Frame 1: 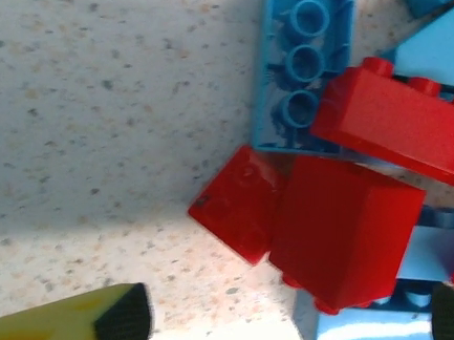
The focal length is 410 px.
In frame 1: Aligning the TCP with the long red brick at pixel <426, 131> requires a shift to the right.
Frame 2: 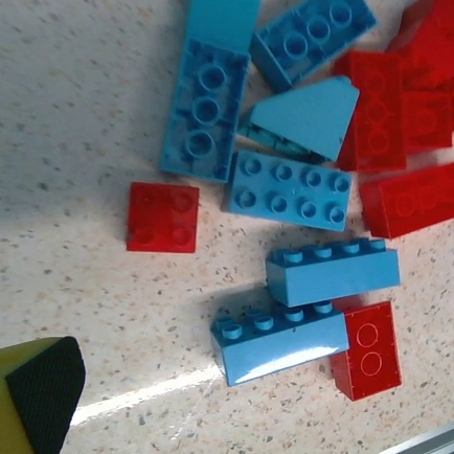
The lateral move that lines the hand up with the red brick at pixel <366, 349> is 48 millimetres right.
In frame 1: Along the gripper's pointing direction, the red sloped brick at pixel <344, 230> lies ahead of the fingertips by 28 millimetres.
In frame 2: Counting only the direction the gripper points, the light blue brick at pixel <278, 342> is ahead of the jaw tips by 76 millimetres.
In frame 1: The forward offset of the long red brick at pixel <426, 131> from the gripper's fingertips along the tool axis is 40 millimetres.
